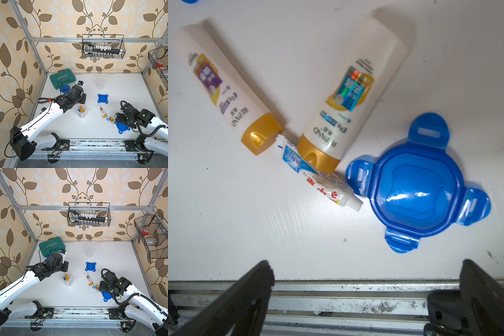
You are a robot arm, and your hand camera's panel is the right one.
Measured only along the gripper's pointing direction, how far away from the fingertips is the small toothpaste tube at [319, 178]? (in metres) Just the number. -> 0.096
fingertips to the loose blue lid at [418, 183] under 0.2 m? (Y/N) -> Y
Up or down, in the image from the gripper's camera, to point the fingers at the metal rail at [351, 293]? -> down
What's the horizontal offset of the metal rail at [351, 293] from the tool tip in this view? (in metres) Just the number. Count left as positive. -> +0.015
Along the approach vector, what's the offset from the TCP to the metal rail at [351, 293]? (in metres) Just the number. -> 0.074
How should I move, left or right, to get my gripper in line with the small toothpaste tube at [319, 178]? -> left
